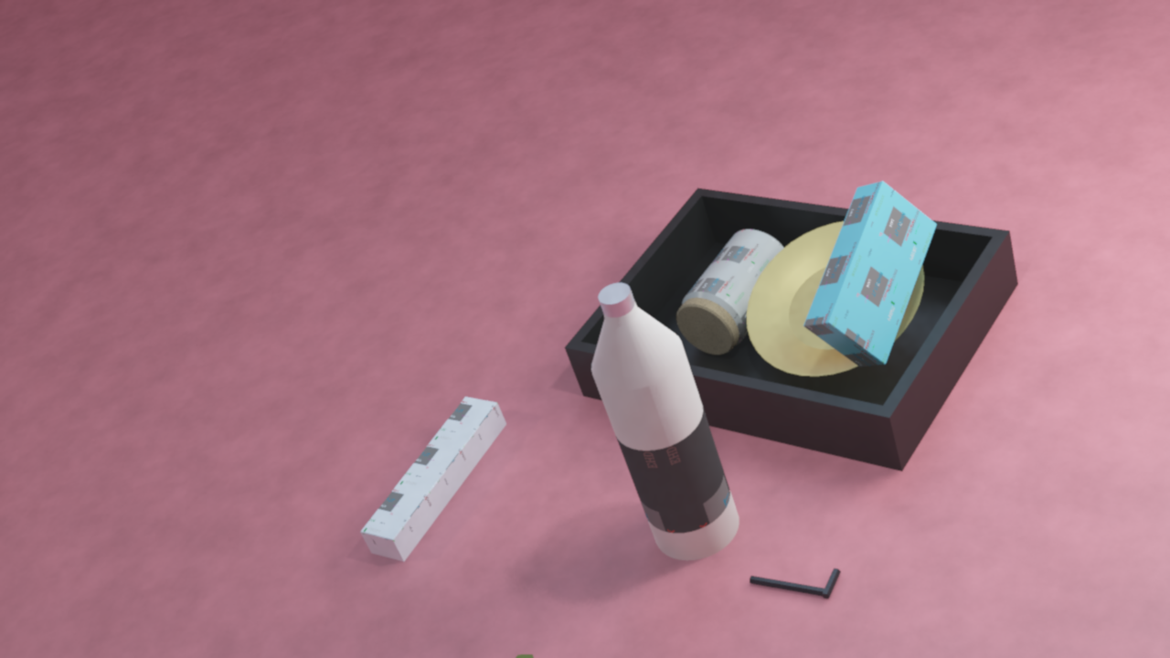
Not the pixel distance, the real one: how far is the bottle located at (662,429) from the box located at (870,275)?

0.31 meters.

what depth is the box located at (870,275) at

1.68 meters.

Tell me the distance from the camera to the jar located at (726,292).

1.82 meters.

